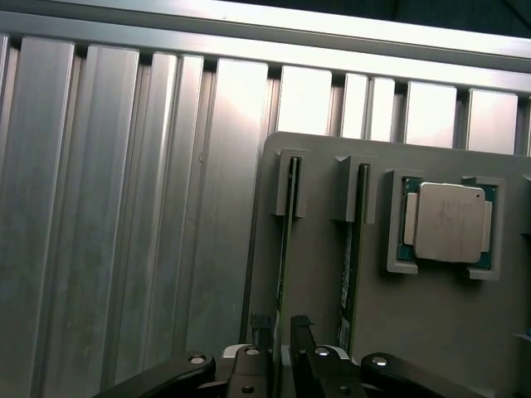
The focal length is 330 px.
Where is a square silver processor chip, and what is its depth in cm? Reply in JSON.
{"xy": [449, 234], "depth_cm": 17.8}
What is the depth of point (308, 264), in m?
0.189
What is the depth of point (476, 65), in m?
0.208
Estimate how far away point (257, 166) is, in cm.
19.7
